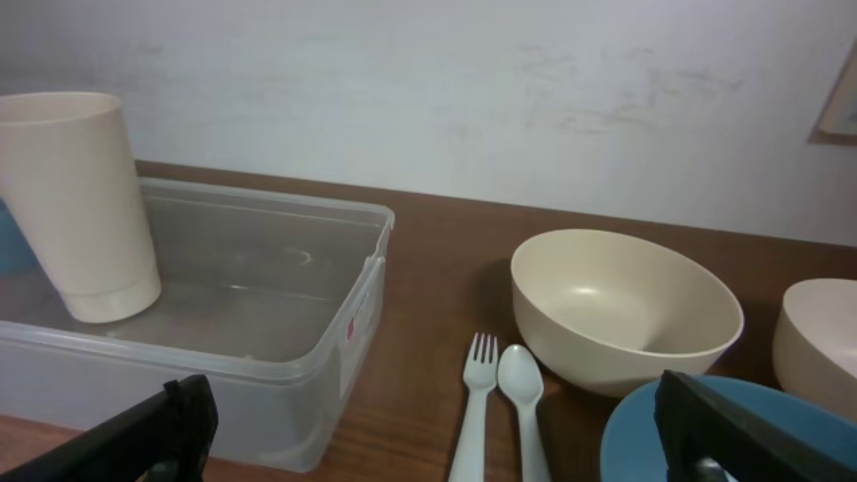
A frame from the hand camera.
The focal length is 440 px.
Which way should the camera pan to push the blue bowl seen at column 632, row 454 out of the frame as quickly as possible: right or left? -> Left
Sliding the cup straight sideways out of the frame, which way is the longer trip, left or right? -> Right
If a left-to-right scan line sweeps across the photo, does it pass the gripper before or after the cup? -> After
Which border of the frame, left or right, lies furthest from the blue bowl seen at column 632, row 454? -> Left
